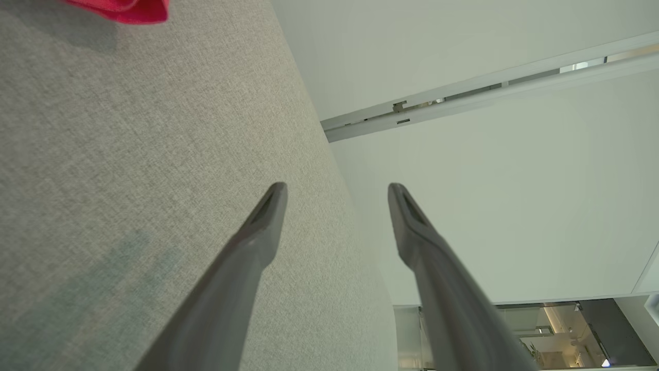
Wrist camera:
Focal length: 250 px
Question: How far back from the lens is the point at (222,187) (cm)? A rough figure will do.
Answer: 18 cm

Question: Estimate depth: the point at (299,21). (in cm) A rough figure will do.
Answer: 58 cm

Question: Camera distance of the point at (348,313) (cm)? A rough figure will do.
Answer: 35 cm

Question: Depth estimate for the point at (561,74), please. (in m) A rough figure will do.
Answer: 0.55 m

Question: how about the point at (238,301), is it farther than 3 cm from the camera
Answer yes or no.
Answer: yes

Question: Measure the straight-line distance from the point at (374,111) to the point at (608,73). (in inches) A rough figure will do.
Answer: 21 in

